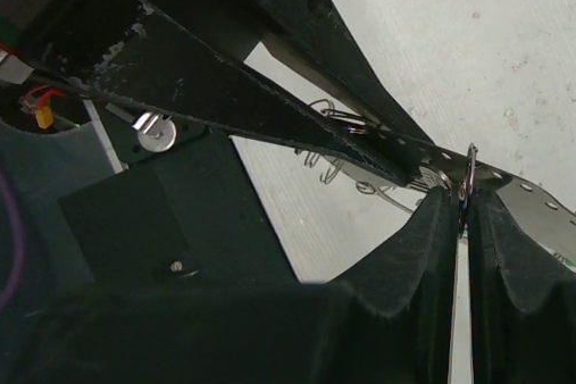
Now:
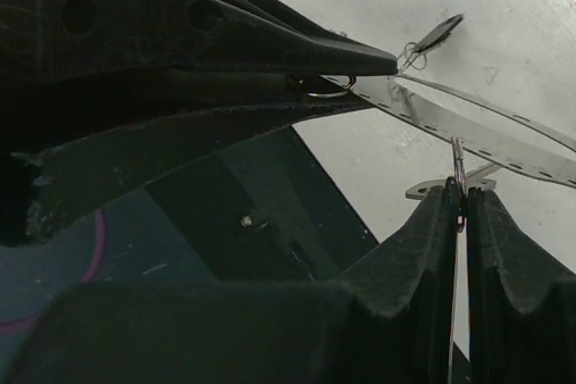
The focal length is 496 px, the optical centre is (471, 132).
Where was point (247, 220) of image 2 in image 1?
[177, 266]
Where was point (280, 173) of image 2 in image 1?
[227, 222]
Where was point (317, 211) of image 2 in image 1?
[255, 265]
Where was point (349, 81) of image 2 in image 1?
moved
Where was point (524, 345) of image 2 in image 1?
on the gripper
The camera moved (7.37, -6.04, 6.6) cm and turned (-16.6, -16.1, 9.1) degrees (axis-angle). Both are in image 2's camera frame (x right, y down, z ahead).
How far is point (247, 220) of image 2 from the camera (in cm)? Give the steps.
In image 1: (177, 266)
Lens distortion: small
With the camera's turn undone = (177, 266) rotated by (16.6, 16.1, -9.1) degrees = (360, 141)
Disparity in x = 360 - 247 = 113 px
Pixels from centre = 360 - 471 = -111 px
Depth = (focal length · move right - pixels from centre · move ahead) / disparity = (496 · 7.37 - (-111) · 6.6) / 113 = (3655.52 - (-732.6)) / 113 = 4388.12 / 113 = 38.8 cm
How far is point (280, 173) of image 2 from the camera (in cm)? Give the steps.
In image 1: (227, 222)
Lens distortion: small
With the camera's turn undone = (227, 222) rotated by (16.6, 16.1, -9.1) degrees = (390, 99)
Disparity in x = 390 - 280 = 110 px
Pixels from centre = 390 - 471 = -81 px
Depth = (focal length · move right - pixels from centre · move ahead) / disparity = (496 · 7.37 - (-81) · 6.6) / 110 = (3655.52 - (-534.6)) / 110 = 4190.12 / 110 = 38.1 cm
